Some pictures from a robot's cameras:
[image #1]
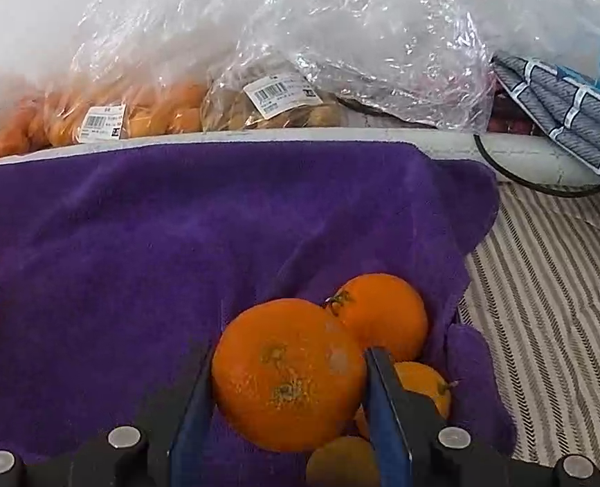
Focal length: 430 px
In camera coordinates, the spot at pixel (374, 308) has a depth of 15.4 centimeters.
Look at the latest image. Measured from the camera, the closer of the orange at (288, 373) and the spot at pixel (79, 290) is the orange at (288, 373).
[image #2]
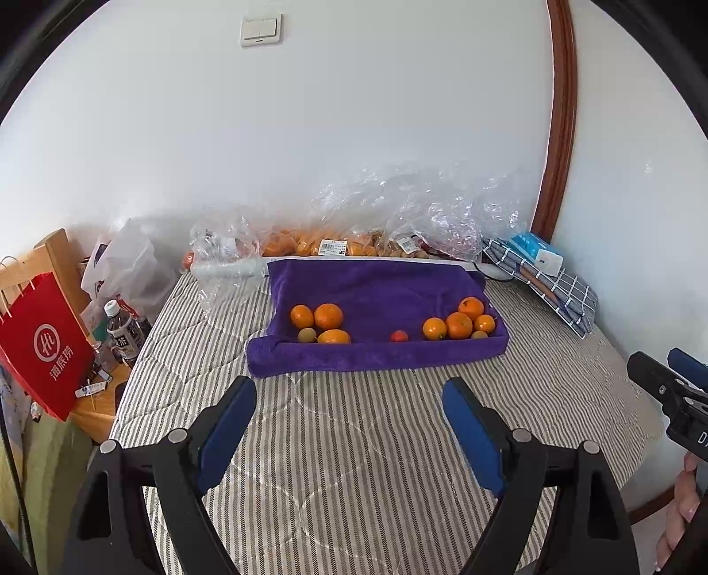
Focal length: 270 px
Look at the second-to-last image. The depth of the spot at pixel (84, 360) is 18.6 centimeters.
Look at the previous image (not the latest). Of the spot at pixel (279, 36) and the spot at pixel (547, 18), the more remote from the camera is the spot at pixel (279, 36).
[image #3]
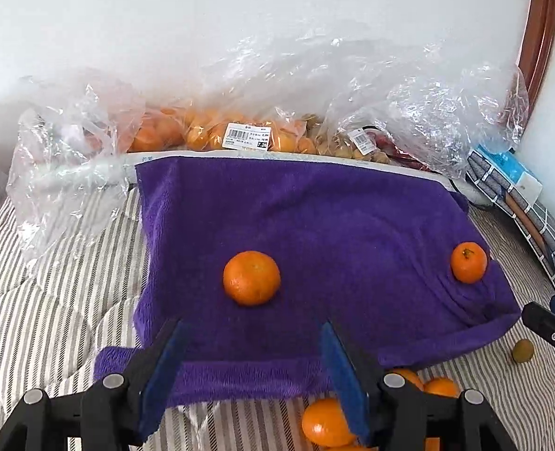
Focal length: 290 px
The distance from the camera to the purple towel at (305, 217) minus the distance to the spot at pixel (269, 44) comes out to -5.4 centimeters.
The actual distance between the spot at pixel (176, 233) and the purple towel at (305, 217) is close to 12.8 centimeters.
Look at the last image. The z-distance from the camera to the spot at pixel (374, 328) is 20.9 centimeters.
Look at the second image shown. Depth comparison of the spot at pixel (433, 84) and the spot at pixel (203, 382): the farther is the spot at pixel (433, 84).
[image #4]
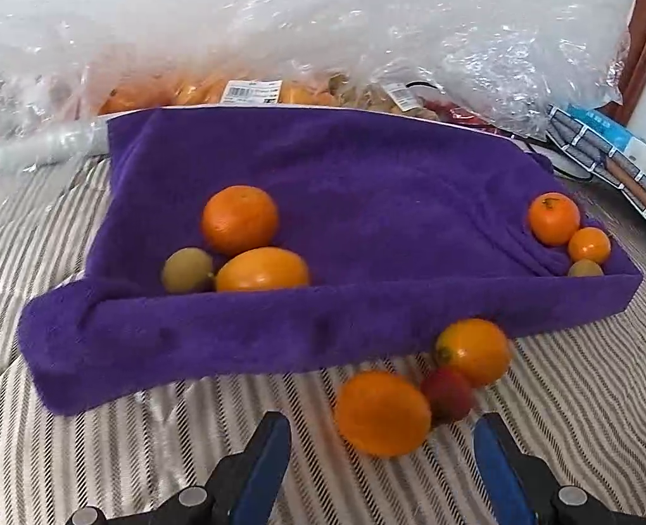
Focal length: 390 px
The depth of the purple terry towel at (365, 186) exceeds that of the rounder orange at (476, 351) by 12.9 centimeters.
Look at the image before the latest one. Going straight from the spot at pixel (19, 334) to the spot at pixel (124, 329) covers 9.7 centimeters.
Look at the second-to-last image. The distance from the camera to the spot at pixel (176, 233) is 21.1 centimeters.
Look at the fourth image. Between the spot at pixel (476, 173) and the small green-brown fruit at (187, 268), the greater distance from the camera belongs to the spot at pixel (476, 173).
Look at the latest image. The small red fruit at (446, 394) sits 14.2 centimeters from the camera.
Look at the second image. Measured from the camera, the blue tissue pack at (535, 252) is 50.5 centimeters away.
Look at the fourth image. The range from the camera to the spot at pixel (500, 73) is 36.9 centimeters.
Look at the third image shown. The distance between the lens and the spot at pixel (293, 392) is 15.7 centimeters.
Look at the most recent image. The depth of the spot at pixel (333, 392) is 15.8 centimeters.
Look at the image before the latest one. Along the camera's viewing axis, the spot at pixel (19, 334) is 14.6 centimeters out.
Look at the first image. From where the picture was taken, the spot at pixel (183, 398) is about 9.0 centimeters away.
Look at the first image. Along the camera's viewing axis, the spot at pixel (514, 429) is 14.5 centimeters out.
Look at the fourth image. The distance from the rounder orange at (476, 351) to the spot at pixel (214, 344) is 10.7 centimeters.
